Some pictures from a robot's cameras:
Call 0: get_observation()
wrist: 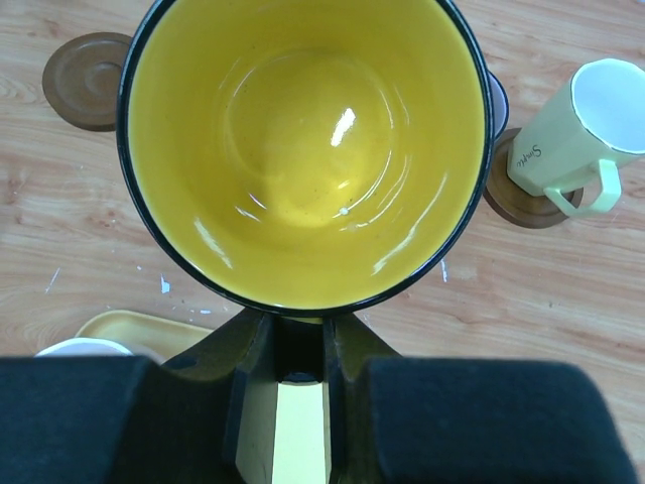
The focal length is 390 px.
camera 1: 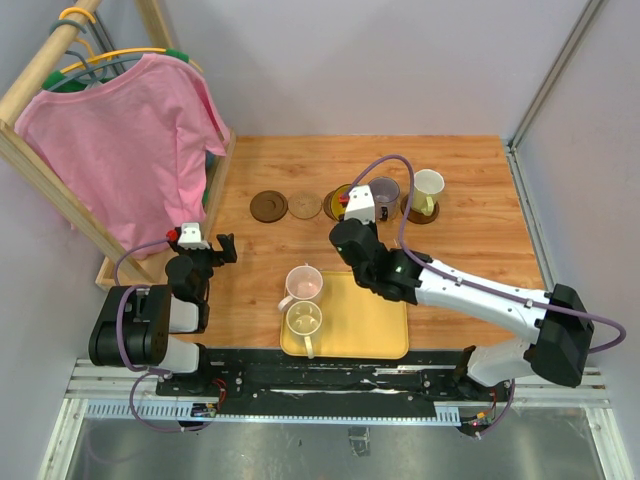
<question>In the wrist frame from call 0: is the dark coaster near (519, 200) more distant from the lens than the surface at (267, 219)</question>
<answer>Yes.</answer>
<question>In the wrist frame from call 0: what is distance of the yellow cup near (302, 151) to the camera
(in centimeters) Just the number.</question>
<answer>13.0</answer>
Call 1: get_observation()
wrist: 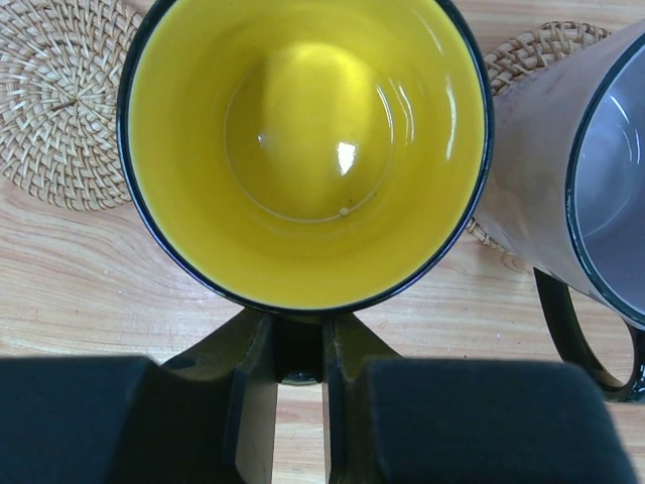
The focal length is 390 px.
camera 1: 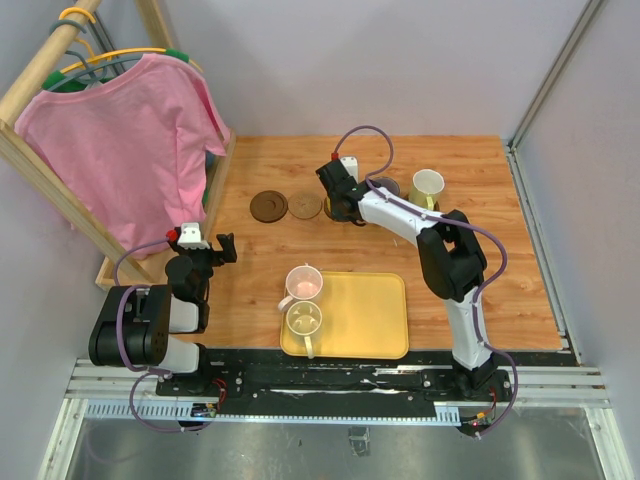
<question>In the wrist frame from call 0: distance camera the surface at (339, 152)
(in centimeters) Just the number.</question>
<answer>13.0</answer>
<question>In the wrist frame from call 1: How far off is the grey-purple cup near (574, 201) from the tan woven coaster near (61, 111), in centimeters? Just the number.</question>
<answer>20.3</answer>
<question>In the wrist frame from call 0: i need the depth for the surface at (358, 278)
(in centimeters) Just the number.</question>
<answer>10.6</answer>
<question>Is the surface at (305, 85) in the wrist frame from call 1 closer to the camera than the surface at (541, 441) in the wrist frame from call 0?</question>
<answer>No.</answer>
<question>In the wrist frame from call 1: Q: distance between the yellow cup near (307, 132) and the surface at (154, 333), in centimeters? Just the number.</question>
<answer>13.7</answer>
